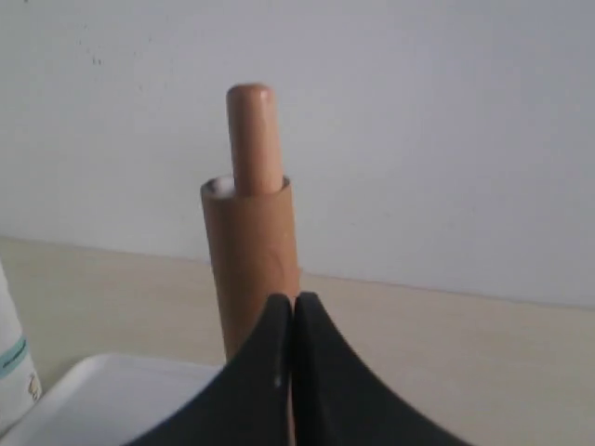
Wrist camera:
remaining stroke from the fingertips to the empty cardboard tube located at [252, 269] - 0.107 m
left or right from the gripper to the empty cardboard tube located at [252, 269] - left
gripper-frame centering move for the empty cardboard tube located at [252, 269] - 0.021 m left / 0.042 m down
